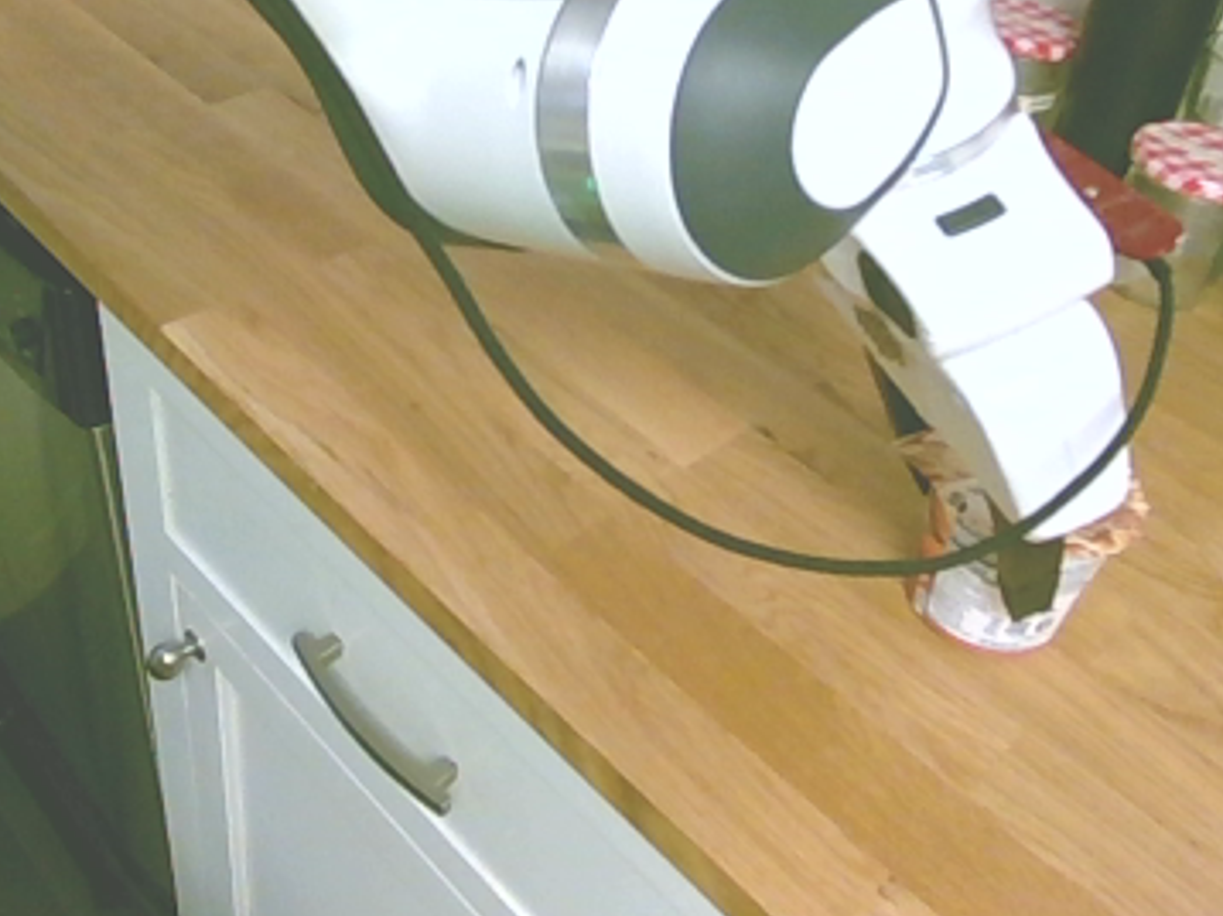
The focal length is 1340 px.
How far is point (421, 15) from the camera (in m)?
0.398
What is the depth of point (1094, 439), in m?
0.415
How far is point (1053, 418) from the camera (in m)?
0.410
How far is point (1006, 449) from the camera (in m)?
0.413
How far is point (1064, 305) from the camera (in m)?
0.401
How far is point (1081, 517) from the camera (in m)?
0.428
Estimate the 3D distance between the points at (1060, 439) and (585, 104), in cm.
18.7
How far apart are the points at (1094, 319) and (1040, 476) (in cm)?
5.2
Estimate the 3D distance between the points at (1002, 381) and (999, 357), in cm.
0.8
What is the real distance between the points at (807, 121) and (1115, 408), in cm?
15.5
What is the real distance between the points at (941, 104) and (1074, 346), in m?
0.091
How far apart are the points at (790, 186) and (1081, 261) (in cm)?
11.6
